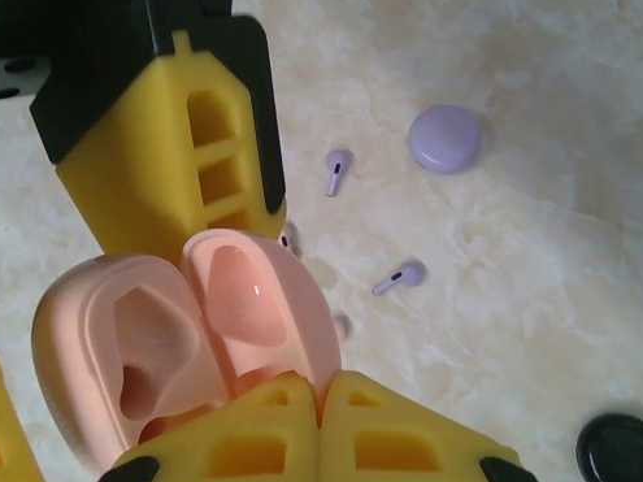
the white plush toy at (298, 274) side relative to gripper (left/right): not in this picture
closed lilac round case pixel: (447, 138)
